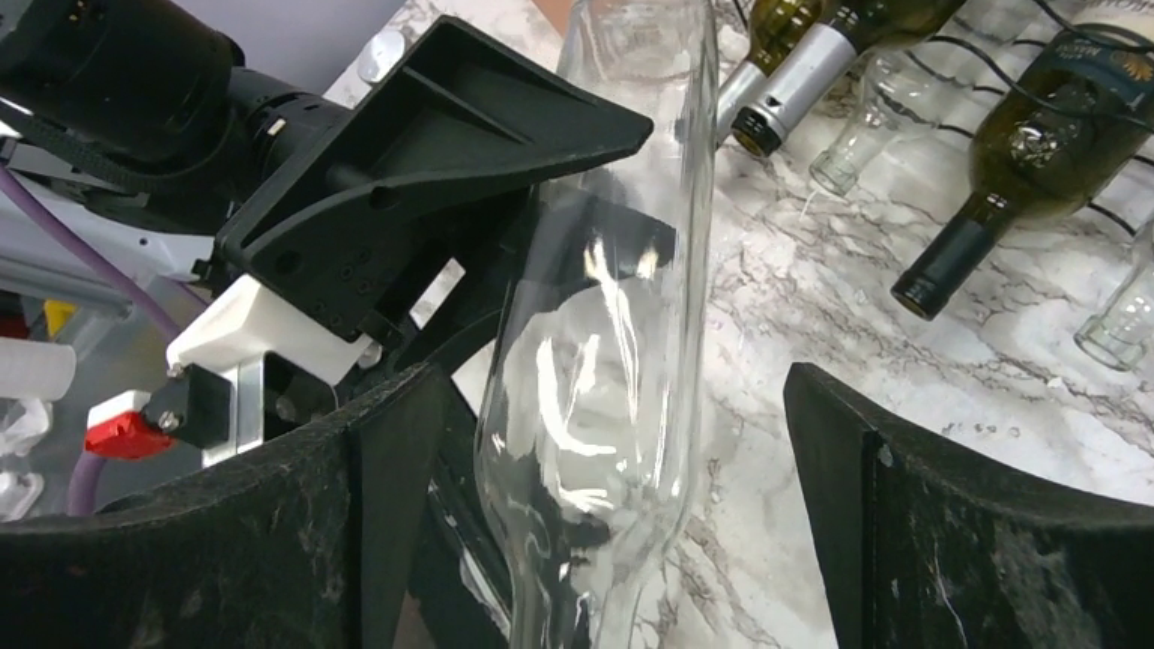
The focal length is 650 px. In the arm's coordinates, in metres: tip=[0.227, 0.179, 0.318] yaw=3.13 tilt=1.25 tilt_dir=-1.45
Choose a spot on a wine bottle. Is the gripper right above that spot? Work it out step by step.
Wine bottle: pixel (785, 9)
Where the gripper would land: (655, 393)
Gap right in the picture ≈ 0.019 m
Gap up in the picture ≈ 0.299 m
Picture right, in the arm's axes = (cos(yaw), sin(yaw)) = (cos(3.13), sin(3.13)) = (-1.000, 0.012)
Picture up, in the arm's axes = (-sin(yaw), cos(yaw)) = (-0.012, -1.000)
Move = gap right × picture right + gap up × picture up = 0.019 × (-1.000, 0.012) + 0.299 × (-0.012, -1.000) = (-0.023, -0.299) m
New position = tip + move = (0.227, 0.179) + (-0.023, -0.299) = (0.204, -0.120) m
Length of the move = √((-0.023)² + (-0.299)²) = 0.300 m
Lined up (within 0.02 m)? 0.300 ≥ 0.02, so no
